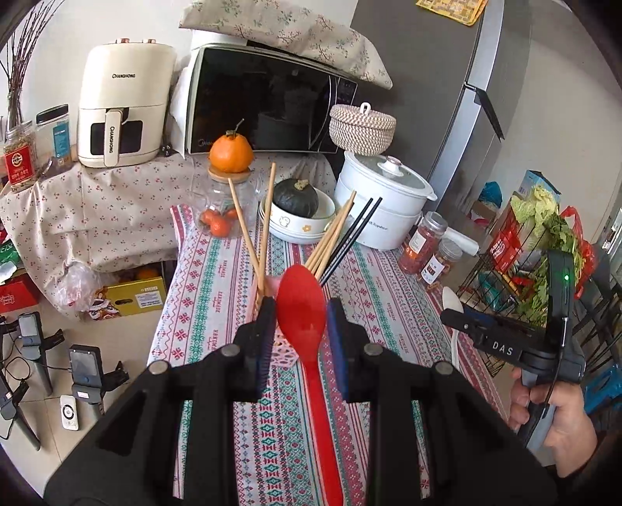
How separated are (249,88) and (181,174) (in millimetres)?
252

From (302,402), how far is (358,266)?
0.311 meters

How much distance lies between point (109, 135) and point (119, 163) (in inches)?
4.00

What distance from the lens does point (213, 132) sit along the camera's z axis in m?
0.455

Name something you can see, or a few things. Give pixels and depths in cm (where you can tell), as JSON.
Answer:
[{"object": "red spoon", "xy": [302, 308], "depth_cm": 12.2}, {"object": "cream air fryer", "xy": [124, 105], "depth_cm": 32.7}, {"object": "microwave", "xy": [268, 101], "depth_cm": 48.1}, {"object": "white spoon", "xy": [455, 308], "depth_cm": 22.6}, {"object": "orange", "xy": [231, 152], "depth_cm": 37.6}, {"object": "glass jar", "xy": [228, 210]}]

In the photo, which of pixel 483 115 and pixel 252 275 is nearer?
pixel 252 275

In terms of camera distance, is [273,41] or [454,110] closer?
[273,41]

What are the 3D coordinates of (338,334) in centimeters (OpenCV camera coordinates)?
(1.5, 3.5, 8.9)

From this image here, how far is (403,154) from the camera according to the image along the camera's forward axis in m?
0.692

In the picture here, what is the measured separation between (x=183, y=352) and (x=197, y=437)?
0.275 m

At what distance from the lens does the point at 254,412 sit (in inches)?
9.08

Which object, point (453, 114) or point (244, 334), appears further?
point (453, 114)

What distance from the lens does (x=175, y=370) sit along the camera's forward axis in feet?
0.219

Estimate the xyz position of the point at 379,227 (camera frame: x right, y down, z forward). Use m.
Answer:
(0.172, -0.038, 0.503)

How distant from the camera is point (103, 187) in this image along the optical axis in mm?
380

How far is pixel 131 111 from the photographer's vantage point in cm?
34.5

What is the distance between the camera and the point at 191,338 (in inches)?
11.13

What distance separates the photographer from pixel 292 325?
12.0cm
